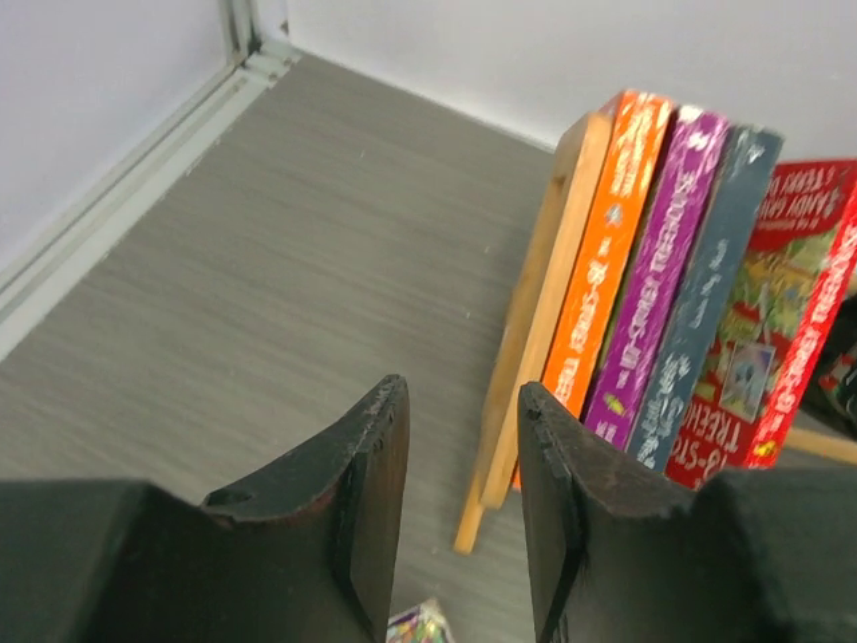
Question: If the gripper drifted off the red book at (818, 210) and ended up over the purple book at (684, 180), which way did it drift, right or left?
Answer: left

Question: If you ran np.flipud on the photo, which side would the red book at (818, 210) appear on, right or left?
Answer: right

